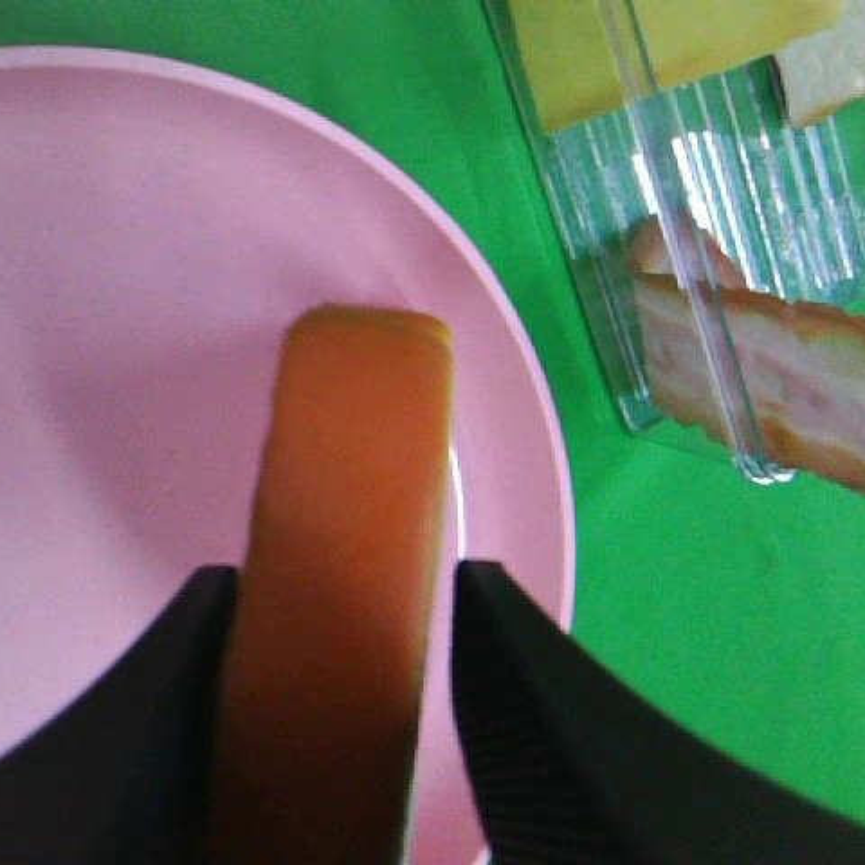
Direction check: does moving the cheese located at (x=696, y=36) to the slice mean going left or right in the image? Answer: left
Image question: is the cheese up or down from the slice? Answer: up
Would getting the cheese to the slice involve moving it closer to the camera or farther from the camera? Answer: closer
